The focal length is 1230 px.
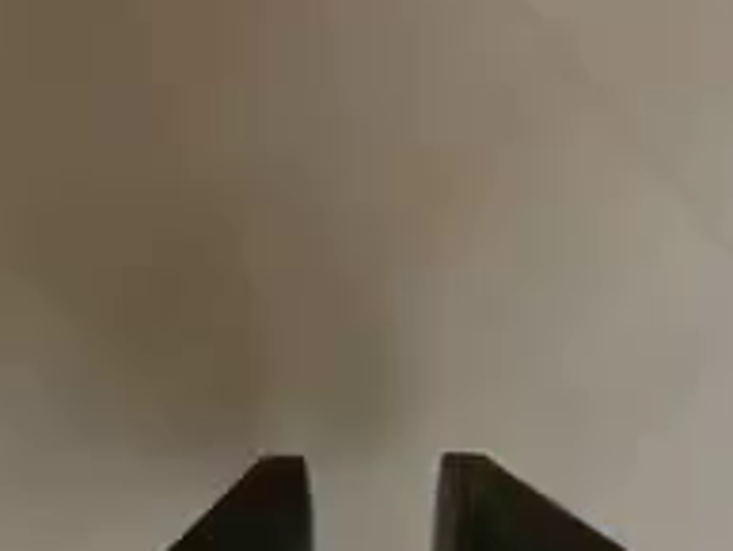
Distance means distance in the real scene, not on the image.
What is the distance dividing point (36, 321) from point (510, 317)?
0.142 ft

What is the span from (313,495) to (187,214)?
0.104ft

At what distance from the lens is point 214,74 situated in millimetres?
98

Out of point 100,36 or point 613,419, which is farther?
point 613,419

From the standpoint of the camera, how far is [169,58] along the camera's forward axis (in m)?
0.097

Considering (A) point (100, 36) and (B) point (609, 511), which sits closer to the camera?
(A) point (100, 36)

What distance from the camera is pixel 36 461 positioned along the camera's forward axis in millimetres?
106

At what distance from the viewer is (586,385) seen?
122mm

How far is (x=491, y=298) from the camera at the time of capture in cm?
11.4

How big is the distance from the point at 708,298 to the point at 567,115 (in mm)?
25

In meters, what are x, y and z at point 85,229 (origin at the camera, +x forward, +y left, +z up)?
(0.100, 0.023, 0.004)

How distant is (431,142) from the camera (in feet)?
0.350

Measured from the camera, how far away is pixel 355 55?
101mm

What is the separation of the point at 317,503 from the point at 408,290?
0.023 m

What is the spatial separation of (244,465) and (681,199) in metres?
0.047

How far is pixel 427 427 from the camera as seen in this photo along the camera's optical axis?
0.118 metres

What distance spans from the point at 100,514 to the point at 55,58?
42mm

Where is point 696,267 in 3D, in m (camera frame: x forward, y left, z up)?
(0.120, -0.031, 0.001)

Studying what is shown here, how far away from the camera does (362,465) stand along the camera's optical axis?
0.384ft

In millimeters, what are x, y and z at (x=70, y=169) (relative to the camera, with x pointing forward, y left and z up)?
(97, 24, 9)
